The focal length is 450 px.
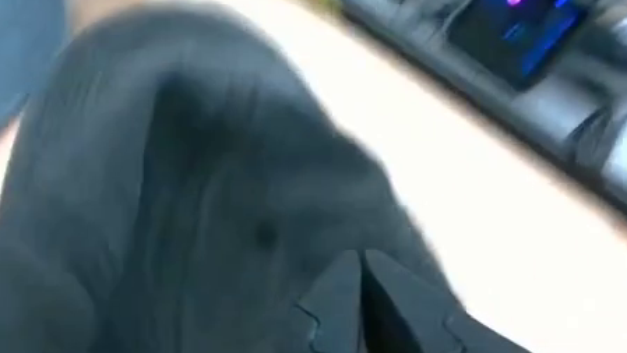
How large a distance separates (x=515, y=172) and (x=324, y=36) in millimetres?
161

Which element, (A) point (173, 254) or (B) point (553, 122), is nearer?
(A) point (173, 254)

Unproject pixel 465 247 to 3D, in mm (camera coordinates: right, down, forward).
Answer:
(81, 38, 239)

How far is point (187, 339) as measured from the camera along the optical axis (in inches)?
5.98

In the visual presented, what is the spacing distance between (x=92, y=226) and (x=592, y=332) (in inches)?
9.60

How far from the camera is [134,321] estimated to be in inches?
5.79

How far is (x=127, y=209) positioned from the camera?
161mm

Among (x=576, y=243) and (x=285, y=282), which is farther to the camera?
(x=576, y=243)

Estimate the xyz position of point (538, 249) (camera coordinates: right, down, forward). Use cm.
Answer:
(13.0, 4.2, 25.9)

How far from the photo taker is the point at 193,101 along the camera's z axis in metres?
0.191

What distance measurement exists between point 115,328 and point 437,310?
114 mm

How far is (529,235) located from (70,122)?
24.5 cm

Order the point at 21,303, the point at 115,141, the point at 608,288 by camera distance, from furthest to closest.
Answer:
the point at 608,288 > the point at 115,141 > the point at 21,303

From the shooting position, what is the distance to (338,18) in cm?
33.2

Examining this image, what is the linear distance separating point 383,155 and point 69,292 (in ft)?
0.581

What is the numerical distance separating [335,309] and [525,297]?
196 mm

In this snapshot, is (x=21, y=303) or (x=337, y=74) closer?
(x=21, y=303)

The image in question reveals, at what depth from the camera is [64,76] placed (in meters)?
0.188

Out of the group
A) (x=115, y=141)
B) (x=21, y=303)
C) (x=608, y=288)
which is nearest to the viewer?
(x=21, y=303)

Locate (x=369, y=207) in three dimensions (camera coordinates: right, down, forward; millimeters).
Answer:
(26, 14, 207)

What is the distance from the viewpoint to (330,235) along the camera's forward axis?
0.192 metres

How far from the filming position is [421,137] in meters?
0.287

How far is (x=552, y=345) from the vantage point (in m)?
0.217
